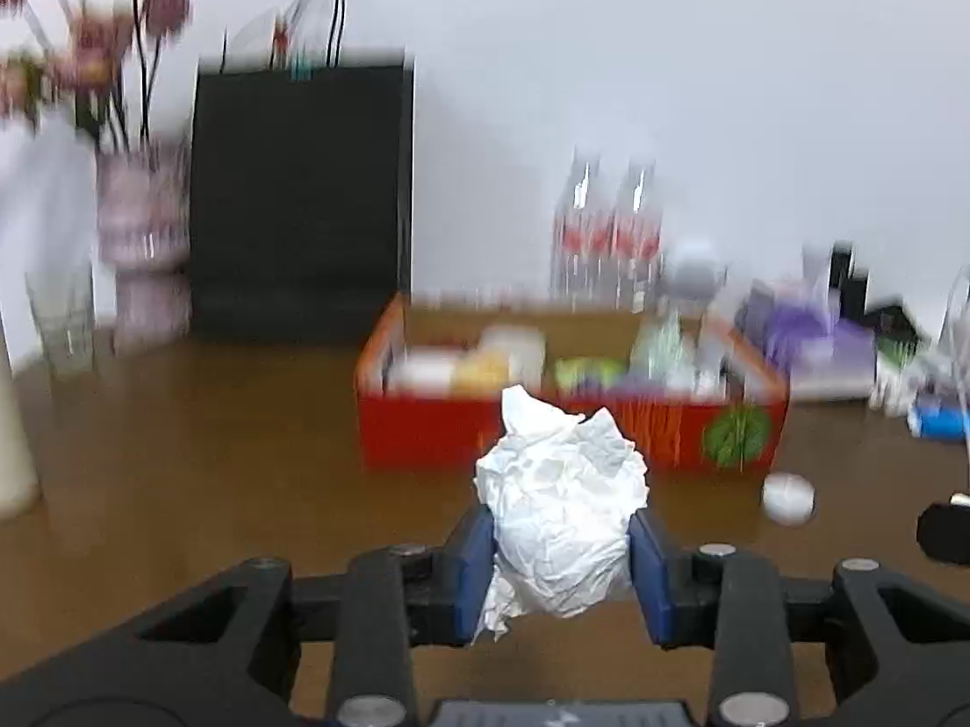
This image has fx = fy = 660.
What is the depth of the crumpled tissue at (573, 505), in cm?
14.4
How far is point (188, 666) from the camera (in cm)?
6.0
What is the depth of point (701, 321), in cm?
67.1
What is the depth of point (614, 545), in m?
0.135
